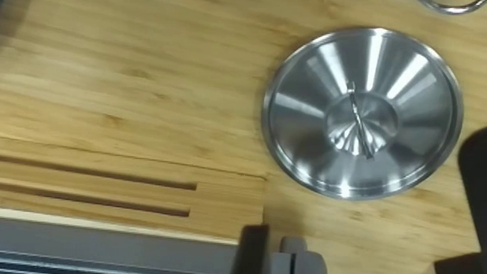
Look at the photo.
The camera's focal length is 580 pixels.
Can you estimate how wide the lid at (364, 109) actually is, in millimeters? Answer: 120 millimetres.
